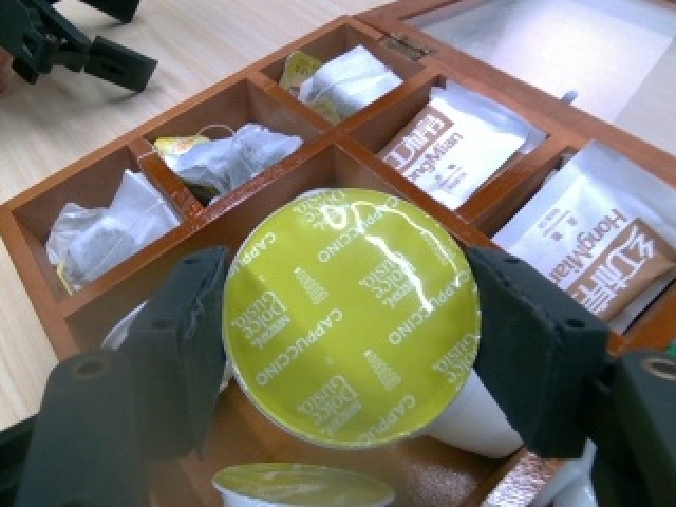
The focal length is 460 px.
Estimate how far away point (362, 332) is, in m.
0.08
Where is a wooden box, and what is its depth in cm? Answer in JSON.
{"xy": [438, 476], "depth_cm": 15.9}
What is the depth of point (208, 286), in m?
0.08
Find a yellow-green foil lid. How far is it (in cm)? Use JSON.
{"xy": [351, 311], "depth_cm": 8.4}
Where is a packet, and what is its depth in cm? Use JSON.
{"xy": [609, 231], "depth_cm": 15.9}
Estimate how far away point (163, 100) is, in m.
0.30
